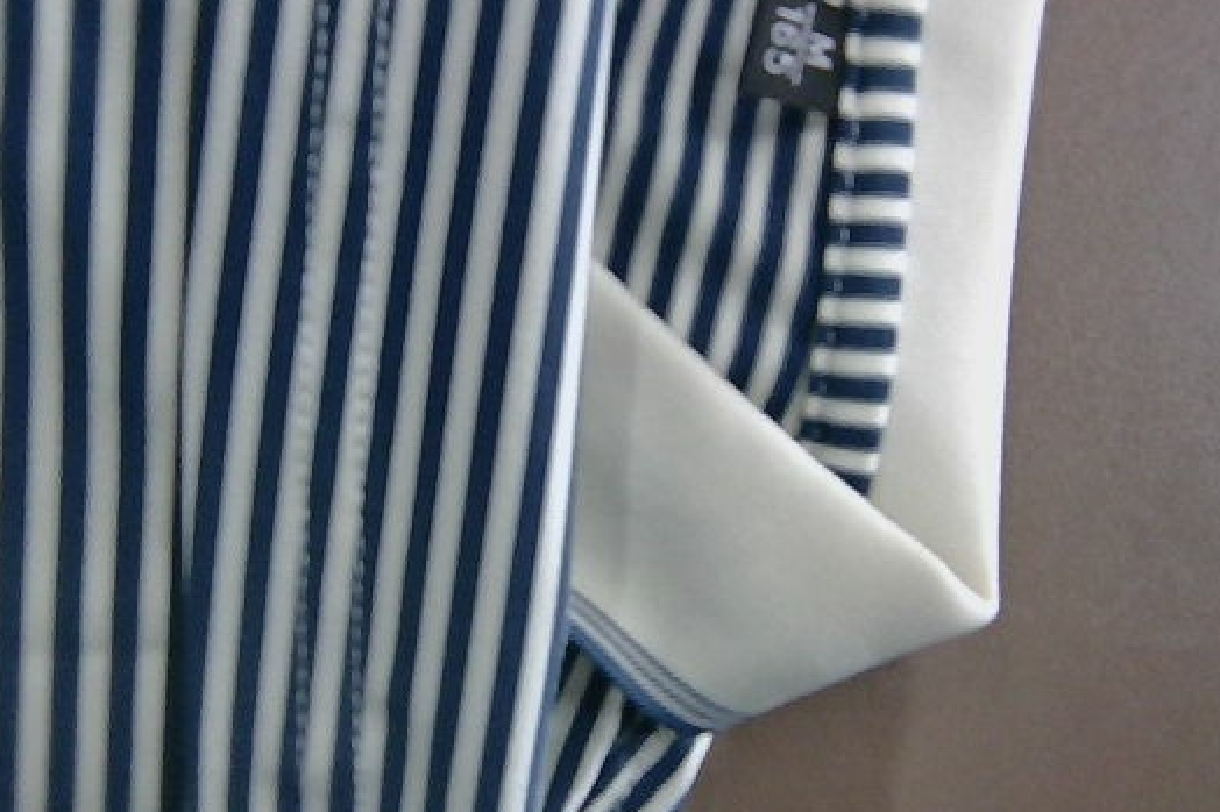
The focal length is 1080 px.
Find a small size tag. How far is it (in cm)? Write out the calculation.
Position in the image: (790, 68)
Opposite edges: (752, 37), (841, 59)
Span in pixels = √((841 - 752)² + (59 - 37)²) = 92 px
Physical span ≈ 1.2 cm
Depth = focal length · physical span / span in pixels = 1080 · 1.2 / 92 = 14.1 cm
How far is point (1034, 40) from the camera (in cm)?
14.7
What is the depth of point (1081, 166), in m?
0.159
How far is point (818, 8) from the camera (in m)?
0.137
